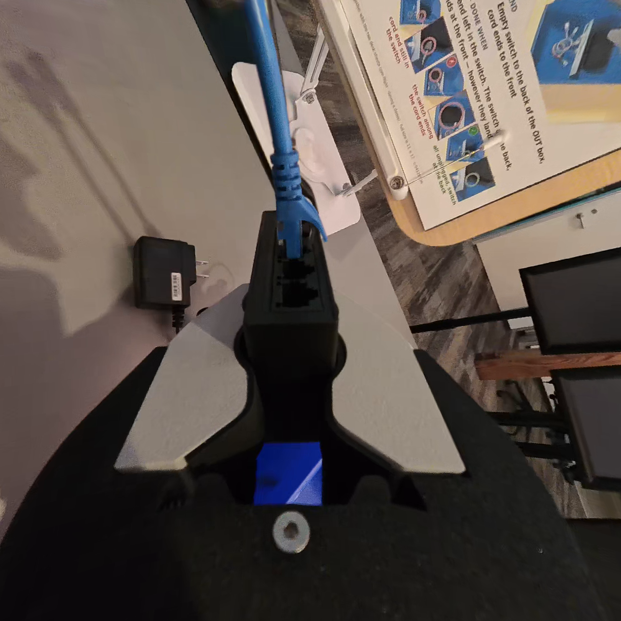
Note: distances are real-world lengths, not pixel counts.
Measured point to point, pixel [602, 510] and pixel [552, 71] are 742 cm apart.
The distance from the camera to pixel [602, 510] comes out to 513 cm.
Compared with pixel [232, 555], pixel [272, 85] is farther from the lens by 4 cm.
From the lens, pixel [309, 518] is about 5 cm away.
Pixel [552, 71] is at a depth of 26 cm.
